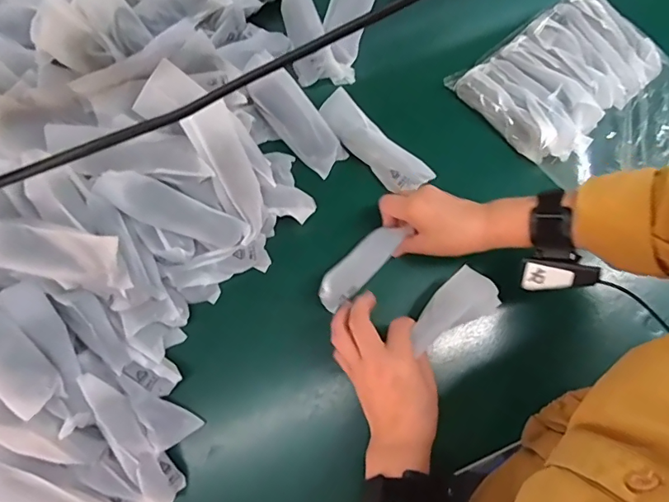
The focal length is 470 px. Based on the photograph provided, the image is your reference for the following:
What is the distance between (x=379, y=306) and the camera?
1.796ft

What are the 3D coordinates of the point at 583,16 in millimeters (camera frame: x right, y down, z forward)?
(310, -292, 572)

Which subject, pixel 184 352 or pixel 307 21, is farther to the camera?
pixel 307 21

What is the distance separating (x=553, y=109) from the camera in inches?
21.41

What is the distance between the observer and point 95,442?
1.514ft

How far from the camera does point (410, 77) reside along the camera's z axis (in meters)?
0.657

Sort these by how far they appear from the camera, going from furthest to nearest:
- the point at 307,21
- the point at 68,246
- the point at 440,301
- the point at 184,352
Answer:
the point at 307,21 → the point at 184,352 → the point at 440,301 → the point at 68,246

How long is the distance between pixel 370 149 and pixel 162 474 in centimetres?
41.3

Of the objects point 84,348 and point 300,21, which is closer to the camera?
point 84,348

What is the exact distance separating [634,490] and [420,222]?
1.022ft

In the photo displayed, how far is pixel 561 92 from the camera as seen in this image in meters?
0.546

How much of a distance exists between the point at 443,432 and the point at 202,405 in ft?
0.861

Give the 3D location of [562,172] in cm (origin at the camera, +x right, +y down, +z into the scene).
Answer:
(27.2, -9.4, 54.9)

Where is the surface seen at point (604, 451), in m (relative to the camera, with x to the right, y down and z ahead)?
(0.136, 0.101, 0.232)

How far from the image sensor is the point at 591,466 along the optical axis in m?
0.227

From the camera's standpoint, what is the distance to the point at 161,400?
495 millimetres

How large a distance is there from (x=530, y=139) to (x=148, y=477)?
0.554 m

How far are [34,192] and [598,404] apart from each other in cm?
48.5

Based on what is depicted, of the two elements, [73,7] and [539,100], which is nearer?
[73,7]

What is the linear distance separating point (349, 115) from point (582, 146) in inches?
10.94

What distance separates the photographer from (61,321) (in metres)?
0.464

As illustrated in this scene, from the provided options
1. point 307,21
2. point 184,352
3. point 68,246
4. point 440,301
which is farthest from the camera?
point 307,21

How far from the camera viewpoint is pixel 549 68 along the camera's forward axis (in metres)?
0.558
